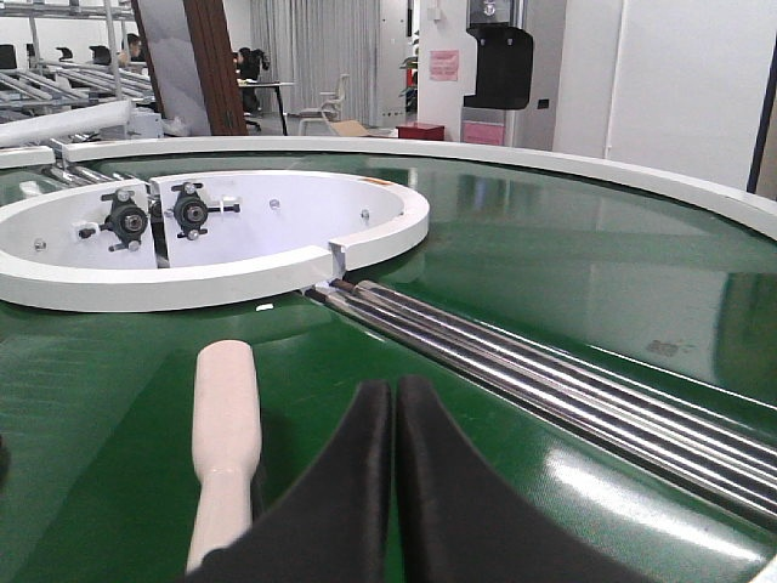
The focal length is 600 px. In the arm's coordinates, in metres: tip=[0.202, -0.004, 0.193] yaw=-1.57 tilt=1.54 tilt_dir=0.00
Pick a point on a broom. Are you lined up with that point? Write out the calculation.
Broom: at (225, 425)
Where the gripper would land if lowered straight down: below the image
Error right in the image ≈ -0.088 m
Error up in the image ≈ 0.179 m
Image right, in the arm's axes = (cos(yaw), sin(yaw)) = (cos(-1.57), sin(-1.57)) = (0.001, -1.000)
Image up, in the arm's axes = (-sin(yaw), cos(yaw)) = (1.000, 0.001)
Move = error right × image right + error up × image up = -0.088 × (0.001, -1.000) + 0.179 × (1.000, 0.001) = (0.179, 0.088) m
Target = tip + move = (0.202, -0.004) + (0.179, 0.088) = (0.381, 0.084) m
Distance to move = √(0.179² + 0.088²) = 0.199 m
Lined up (within 0.02 m)? 0.199 ≥ 0.02, so no
